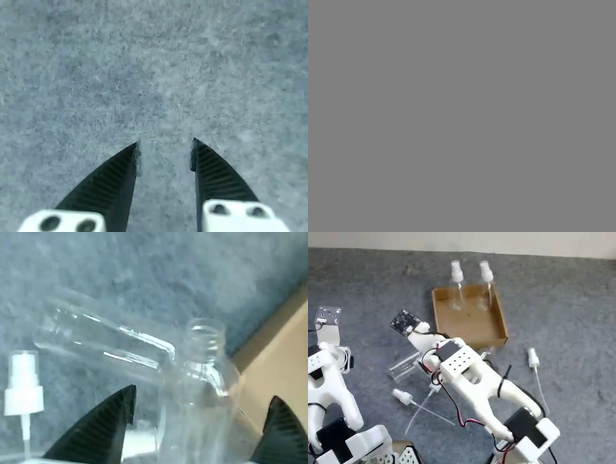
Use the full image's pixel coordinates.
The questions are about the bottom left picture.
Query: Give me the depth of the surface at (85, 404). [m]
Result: 0.172
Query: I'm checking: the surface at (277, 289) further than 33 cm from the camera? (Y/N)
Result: N
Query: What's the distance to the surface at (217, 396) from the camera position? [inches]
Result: 6.0
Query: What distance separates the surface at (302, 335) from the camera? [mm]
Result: 183
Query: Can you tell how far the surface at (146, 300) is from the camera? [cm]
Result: 17.8
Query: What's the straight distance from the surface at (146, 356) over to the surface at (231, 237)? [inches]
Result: 4.5
